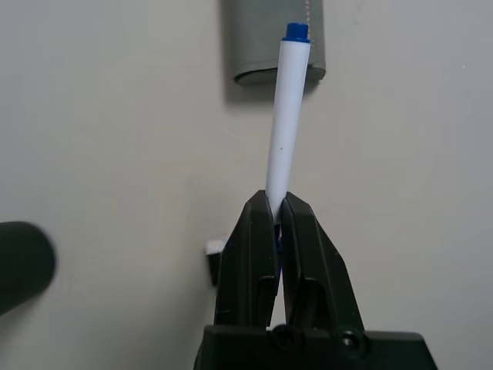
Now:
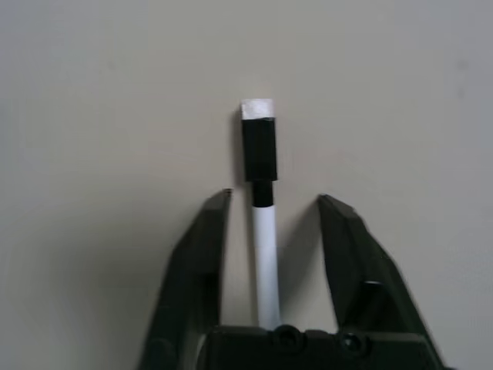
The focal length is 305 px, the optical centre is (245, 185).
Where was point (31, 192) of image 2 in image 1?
[86, 305]
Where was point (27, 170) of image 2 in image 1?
[84, 292]
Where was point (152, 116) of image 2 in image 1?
[159, 252]
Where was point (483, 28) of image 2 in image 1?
[331, 190]
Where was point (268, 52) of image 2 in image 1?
[220, 212]
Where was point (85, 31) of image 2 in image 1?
[119, 210]
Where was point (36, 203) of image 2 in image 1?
[89, 312]
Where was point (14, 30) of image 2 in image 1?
[81, 214]
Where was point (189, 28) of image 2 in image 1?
[176, 204]
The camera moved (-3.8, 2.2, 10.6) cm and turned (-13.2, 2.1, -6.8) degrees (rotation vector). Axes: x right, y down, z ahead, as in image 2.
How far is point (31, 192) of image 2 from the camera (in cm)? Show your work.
Same point in image 1: (86, 305)
Lens distortion: small
Corrected for the turn = (86, 305) rotated by (13.2, -2.1, 6.8) degrees = (72, 212)
Parallax in x = 72 - 31 = 41 px
Pixels from centre = 72 - 245 = -173 px
Depth = (focal length × move right - pixels from centre × move ahead) / parallax = (305 × (-3.8) - (-173) × 10.6) / 41 = (-1159 - (-1833.8)) / 41 = 674.8 / 41 = 16.5 cm
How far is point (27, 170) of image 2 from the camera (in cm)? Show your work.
Same point in image 1: (84, 292)
Lens distortion: small
Corrected for the turn = (84, 292) rotated by (13.2, -2.1, 6.8) degrees = (70, 200)
Parallax in x = 70 - 27 = 43 px
Pixels from centre = 70 - 245 = -175 px
Depth = (focal length × move right - pixels from centre × move ahead) / parallax = (305 × (-3.8) - (-175) × 10.6) / 43 = (-1159 - (-1855)) / 43 = 696 / 43 = 16.2 cm
